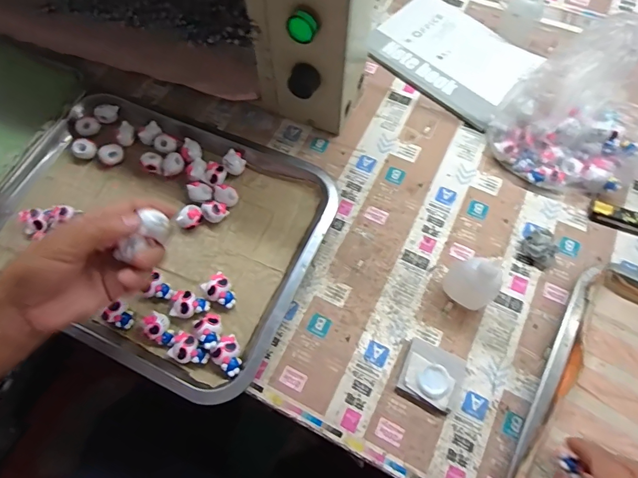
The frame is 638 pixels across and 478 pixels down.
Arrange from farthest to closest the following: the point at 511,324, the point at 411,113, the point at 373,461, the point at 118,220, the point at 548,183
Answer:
the point at 411,113 > the point at 548,183 > the point at 511,324 > the point at 373,461 > the point at 118,220

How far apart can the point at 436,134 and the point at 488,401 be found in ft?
0.946

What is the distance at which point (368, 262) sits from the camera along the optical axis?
423mm

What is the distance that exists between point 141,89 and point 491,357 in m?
0.507

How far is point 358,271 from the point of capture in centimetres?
41.9

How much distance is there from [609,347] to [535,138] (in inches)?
8.68

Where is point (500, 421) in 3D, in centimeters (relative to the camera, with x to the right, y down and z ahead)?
(15.8, 16.0, 37.0)

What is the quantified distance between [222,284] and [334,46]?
24.3 centimetres

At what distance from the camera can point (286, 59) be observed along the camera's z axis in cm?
41.3

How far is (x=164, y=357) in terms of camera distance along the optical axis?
1.228ft

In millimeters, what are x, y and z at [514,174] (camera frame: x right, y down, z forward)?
(214, -71, 468)

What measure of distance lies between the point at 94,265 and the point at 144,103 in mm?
293

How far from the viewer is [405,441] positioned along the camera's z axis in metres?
0.359

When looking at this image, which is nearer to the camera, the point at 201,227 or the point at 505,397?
the point at 505,397

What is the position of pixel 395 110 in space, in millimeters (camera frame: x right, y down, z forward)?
(92, -155, 503)

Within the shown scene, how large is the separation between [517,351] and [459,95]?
29.7 cm

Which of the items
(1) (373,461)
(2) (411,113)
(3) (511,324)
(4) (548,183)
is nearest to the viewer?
(1) (373,461)

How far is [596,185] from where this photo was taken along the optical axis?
448 mm

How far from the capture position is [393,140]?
1.582ft

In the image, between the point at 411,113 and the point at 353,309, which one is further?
the point at 411,113

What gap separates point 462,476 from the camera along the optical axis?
351mm

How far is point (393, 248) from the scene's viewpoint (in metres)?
0.430

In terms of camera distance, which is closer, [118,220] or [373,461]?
[118,220]
